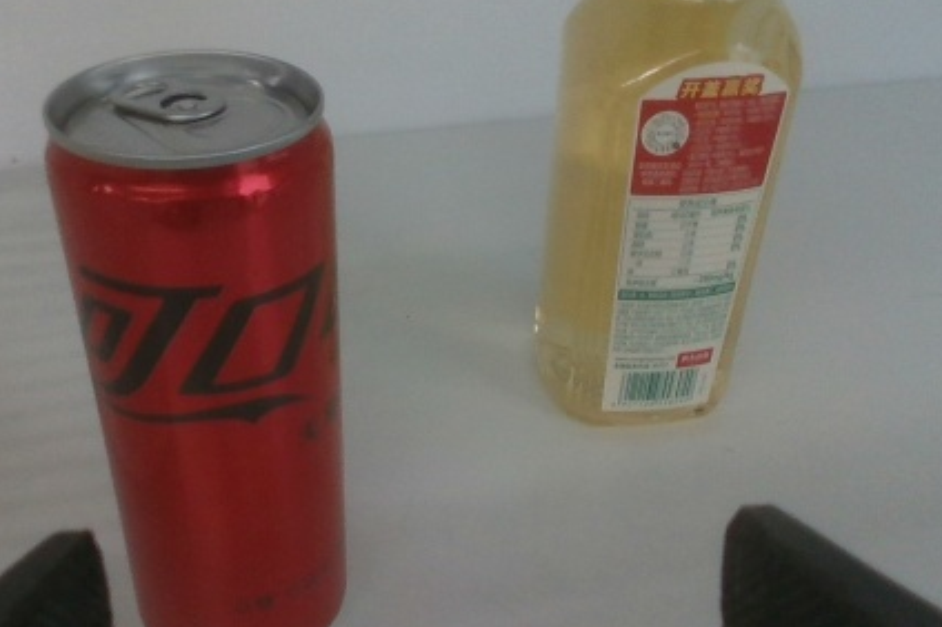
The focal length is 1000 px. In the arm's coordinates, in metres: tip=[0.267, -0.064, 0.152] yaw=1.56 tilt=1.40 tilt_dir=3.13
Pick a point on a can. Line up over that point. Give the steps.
Can: pixel (189, 132)
Going straight down, the gripper lands: below the picture
Error right in the picture: about -0.040 m
Error up in the picture: about 0.092 m
Picture right, in the arm's axes = (cos(yaw), sin(yaw)) = (cos(1.56), sin(1.56)) = (0.011, 1.000)
Picture up, in the arm's axes = (-sin(yaw), cos(yaw)) = (-1.000, 0.011)
Move = error right * picture right + error up * picture up = -0.040 * (0.011, 1.000) + 0.092 * (-1.000, 0.011) = (-0.092, -0.039) m
New position = tip + move = (0.267, -0.064) + (-0.092, -0.039) = (0.175, -0.103) m
Length of the move = sqrt((-0.092)^2 + (-0.039)^2) = 0.100 m
Already lined up (within 0.02 m)? 0.100 >= 0.02, so no
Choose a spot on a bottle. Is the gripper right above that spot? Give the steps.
Bottle: pixel (683, 61)
Going straight down, the gripper lands: below the picture
Error right in the picture: about 0.075 m
Error up in the picture: about 0.178 m
Picture right, in the arm's axes = (cos(yaw), sin(yaw)) = (cos(1.56), sin(1.56)) = (0.011, 1.000)
Picture up, in the arm's axes = (-sin(yaw), cos(yaw)) = (-1.000, 0.011)
Move = error right * picture right + error up * picture up = 0.075 * (0.011, 1.000) + 0.178 * (-1.000, 0.011) = (-0.177, 0.077) m
New position = tip + move = (0.267, -0.064) + (-0.177, 0.077) = (0.090, 0.013) m
Length of the move = sqrt((-0.177)^2 + 0.077^2) = 0.193 m
Lined up (within 0.02 m)? 0.193 >= 0.02, so no
